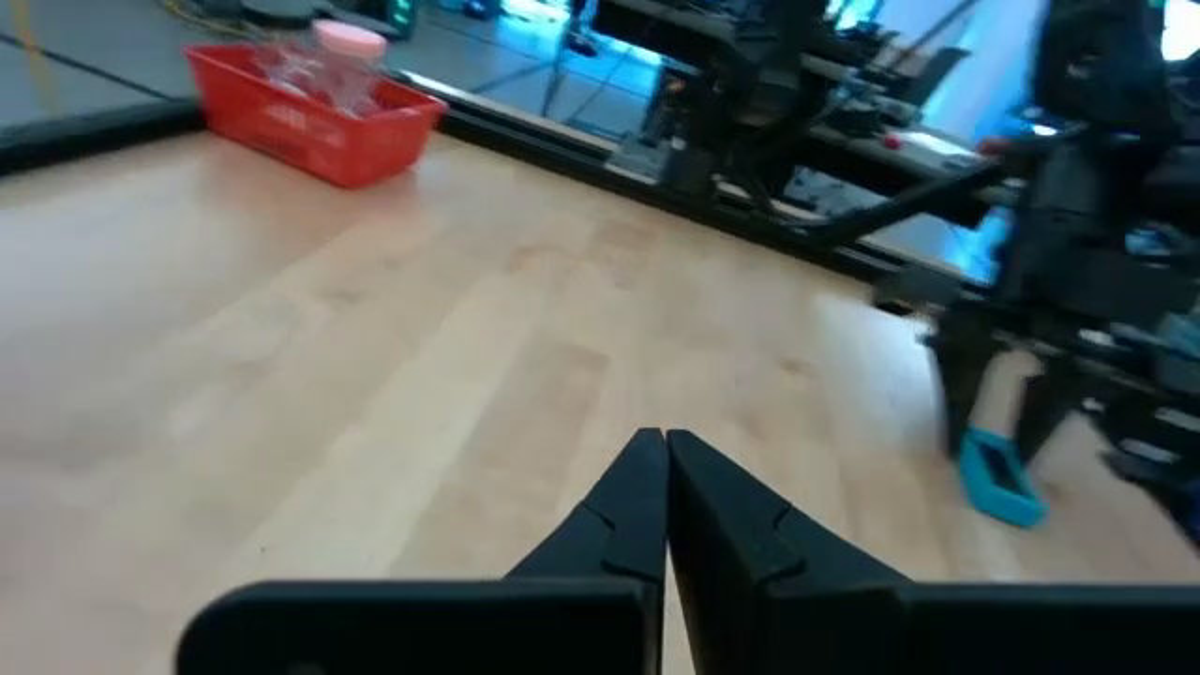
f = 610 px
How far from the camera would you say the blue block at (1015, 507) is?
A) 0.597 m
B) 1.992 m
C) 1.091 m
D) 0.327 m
D)
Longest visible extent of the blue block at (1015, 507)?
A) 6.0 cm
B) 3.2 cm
A)
